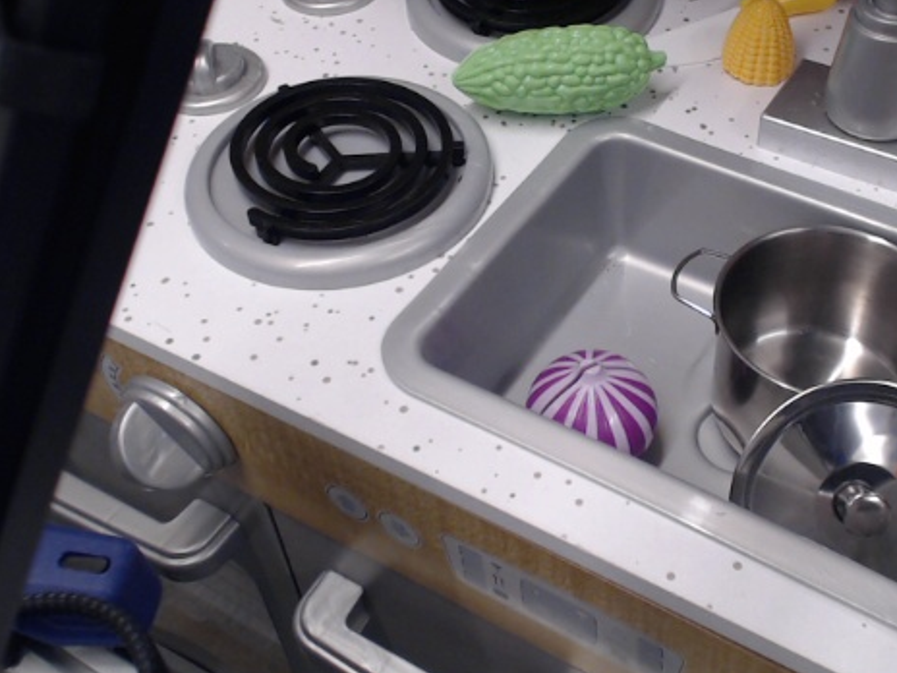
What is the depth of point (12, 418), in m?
0.155
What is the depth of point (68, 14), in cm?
12.9
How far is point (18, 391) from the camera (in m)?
0.153
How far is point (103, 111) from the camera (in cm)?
13.8
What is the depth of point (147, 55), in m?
0.138
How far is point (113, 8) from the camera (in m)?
0.132
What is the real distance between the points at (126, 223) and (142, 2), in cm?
3.0
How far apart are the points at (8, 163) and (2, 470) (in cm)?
4.9
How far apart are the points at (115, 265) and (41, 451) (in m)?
0.031
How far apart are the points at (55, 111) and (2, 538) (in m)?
0.068
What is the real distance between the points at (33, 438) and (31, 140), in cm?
4.7
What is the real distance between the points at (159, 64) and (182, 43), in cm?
0.4
